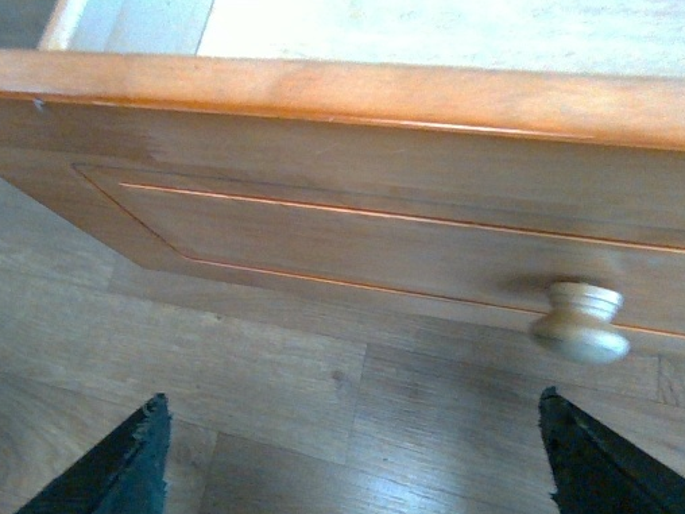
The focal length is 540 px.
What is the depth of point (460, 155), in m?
0.10
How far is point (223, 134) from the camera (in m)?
0.12
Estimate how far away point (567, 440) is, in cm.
9.0
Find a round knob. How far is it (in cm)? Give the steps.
Location: (580, 320)
Edges: (574, 359), (594, 285)
Size in the image = sqrt((594 - 574)**2 + (359 - 285)**2) = 77 px
Physical size ~ 2.1 cm
Depth = focal length * physical size / size in the image = 540 * 2.1 / 77 = 14.7 cm
